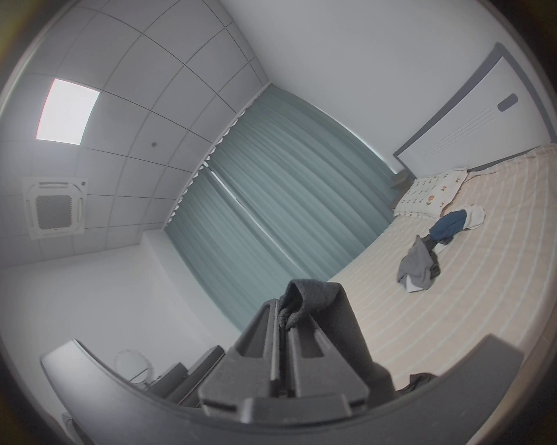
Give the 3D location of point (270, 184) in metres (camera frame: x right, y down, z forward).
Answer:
(-0.093, -0.503, 1.930)

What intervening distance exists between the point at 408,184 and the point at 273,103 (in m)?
2.09

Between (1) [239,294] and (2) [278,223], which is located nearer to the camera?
(2) [278,223]

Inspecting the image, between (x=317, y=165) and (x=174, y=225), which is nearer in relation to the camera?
(x=317, y=165)

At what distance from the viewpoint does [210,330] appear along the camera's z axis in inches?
76.74

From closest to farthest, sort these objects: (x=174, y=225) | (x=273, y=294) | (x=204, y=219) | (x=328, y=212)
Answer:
(x=328, y=212)
(x=273, y=294)
(x=204, y=219)
(x=174, y=225)

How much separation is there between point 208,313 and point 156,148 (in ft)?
8.53

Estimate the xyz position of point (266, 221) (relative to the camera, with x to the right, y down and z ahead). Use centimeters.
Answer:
(-15.1, -1.7, 197.2)

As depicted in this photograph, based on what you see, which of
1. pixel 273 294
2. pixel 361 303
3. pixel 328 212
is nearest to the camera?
pixel 361 303

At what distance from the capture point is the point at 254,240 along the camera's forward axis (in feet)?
6.68

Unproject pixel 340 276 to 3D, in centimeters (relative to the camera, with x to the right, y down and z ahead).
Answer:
(59.7, 51.3, 132.1)

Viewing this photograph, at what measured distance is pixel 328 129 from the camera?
167.0 cm

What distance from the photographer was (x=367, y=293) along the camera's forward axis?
0.78m

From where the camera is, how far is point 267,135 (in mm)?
1913

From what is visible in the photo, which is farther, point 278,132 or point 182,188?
point 182,188

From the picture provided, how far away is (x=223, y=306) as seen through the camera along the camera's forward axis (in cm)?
231.0

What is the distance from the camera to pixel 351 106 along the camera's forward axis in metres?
1.17

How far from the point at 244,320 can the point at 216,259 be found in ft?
3.70

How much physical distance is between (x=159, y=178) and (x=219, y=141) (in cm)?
110.1

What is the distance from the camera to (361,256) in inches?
51.79

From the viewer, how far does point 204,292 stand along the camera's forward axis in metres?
2.43

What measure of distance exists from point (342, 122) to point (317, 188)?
903mm

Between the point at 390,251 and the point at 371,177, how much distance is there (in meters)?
1.03
